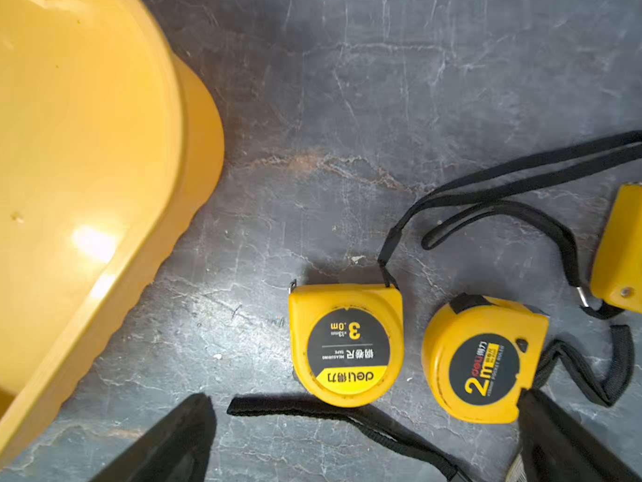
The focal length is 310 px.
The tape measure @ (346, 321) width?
2.1 in

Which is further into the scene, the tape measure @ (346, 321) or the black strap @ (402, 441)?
the black strap

